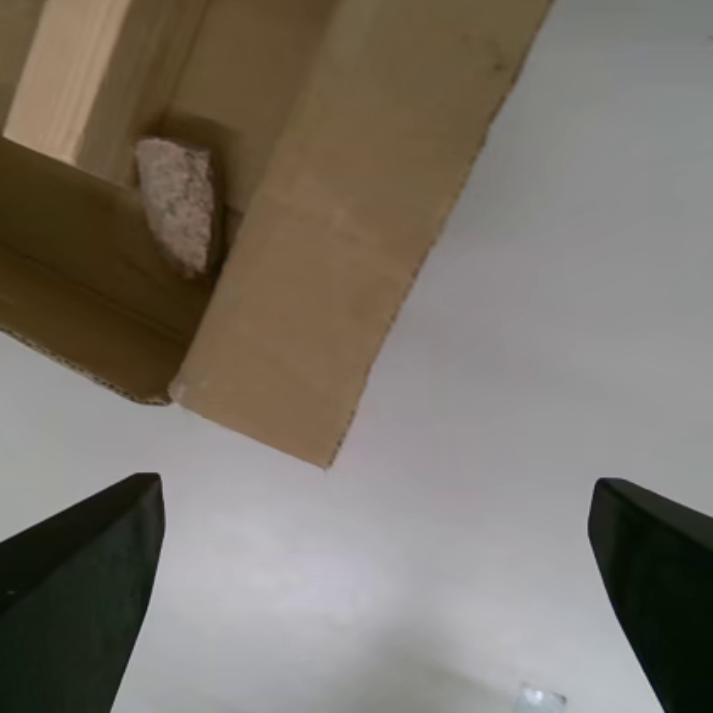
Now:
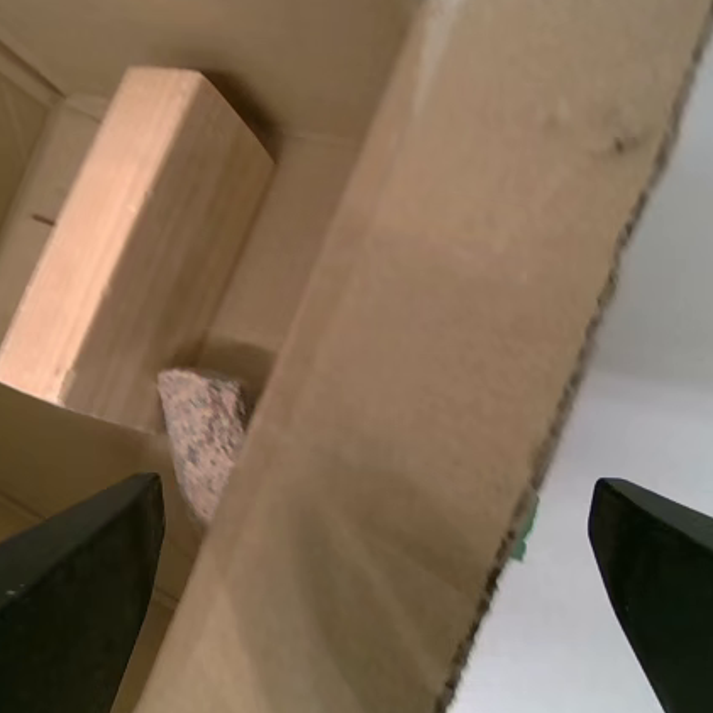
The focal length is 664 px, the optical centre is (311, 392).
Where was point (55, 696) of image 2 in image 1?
on the gripper
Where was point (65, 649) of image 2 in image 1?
on the gripper
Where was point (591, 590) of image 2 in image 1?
[441, 310]
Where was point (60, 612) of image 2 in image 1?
on the gripper
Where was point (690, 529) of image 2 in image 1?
on the gripper
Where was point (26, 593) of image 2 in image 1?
on the gripper
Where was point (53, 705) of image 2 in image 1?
on the gripper
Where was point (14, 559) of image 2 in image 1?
on the gripper
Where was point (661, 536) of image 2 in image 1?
on the gripper
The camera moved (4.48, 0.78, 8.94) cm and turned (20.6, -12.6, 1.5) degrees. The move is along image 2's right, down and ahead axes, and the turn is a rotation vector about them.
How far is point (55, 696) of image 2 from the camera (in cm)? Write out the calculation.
Match in image 1: it moves with the camera, so can't triangulate
Estimated depth: about 7.3 cm
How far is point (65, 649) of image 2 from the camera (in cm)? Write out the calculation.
Match in image 1: it moves with the camera, so can't triangulate
Estimated depth: about 7.5 cm
